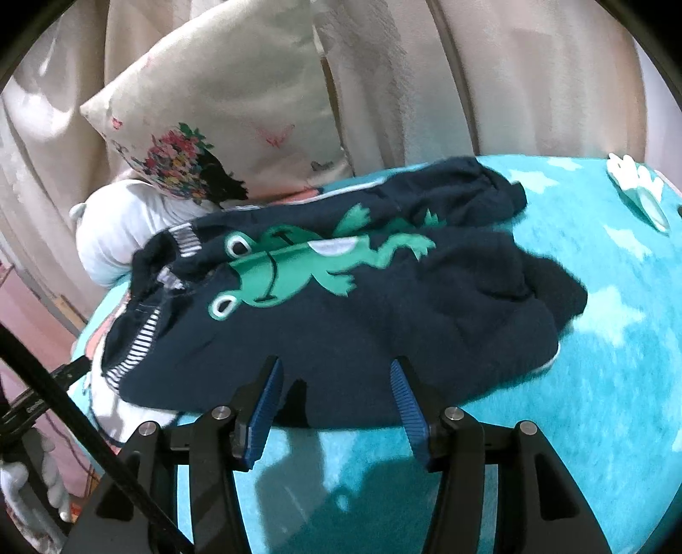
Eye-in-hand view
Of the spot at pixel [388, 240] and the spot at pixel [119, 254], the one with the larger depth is the spot at pixel [119, 254].
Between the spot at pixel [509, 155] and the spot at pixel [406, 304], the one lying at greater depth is the spot at pixel [509, 155].
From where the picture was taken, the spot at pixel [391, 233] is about 19 cm away.
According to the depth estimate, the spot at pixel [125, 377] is 18 cm from the camera.
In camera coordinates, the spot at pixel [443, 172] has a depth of 20 cm.
